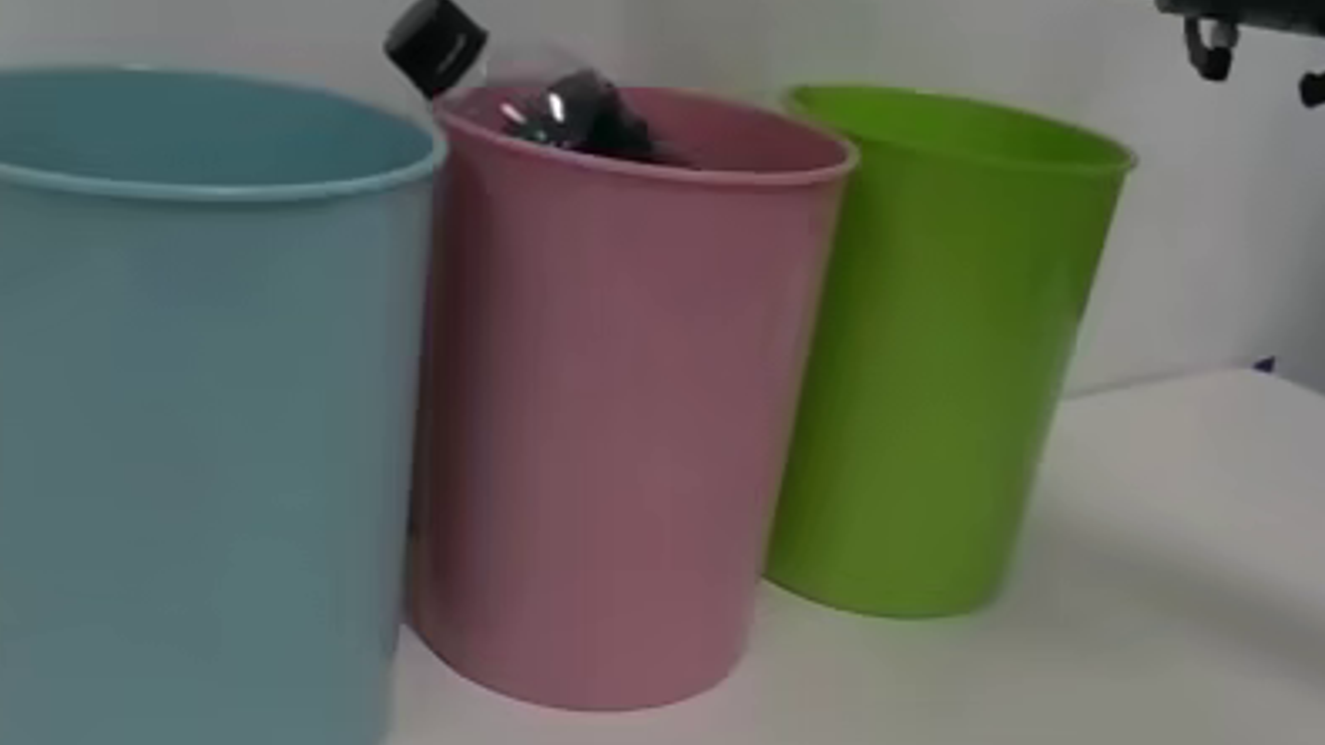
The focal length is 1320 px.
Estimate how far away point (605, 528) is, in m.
0.47
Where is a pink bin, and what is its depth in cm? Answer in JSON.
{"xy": [618, 397], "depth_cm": 44.2}
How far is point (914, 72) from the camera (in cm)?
70.0
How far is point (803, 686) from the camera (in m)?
0.54
